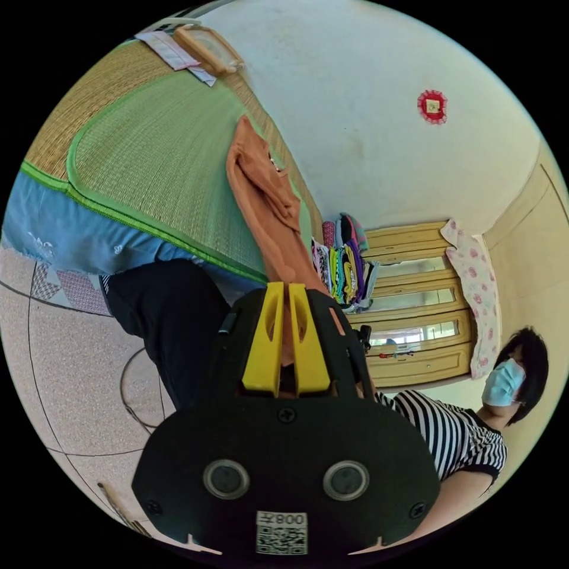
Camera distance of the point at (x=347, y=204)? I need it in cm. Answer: 175.7
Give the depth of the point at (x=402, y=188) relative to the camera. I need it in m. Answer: 1.361
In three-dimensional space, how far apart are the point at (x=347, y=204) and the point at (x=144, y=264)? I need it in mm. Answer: 2037
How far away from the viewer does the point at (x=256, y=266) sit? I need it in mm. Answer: 535
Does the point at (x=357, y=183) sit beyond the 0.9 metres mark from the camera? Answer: Yep.
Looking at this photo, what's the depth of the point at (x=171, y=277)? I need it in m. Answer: 0.272
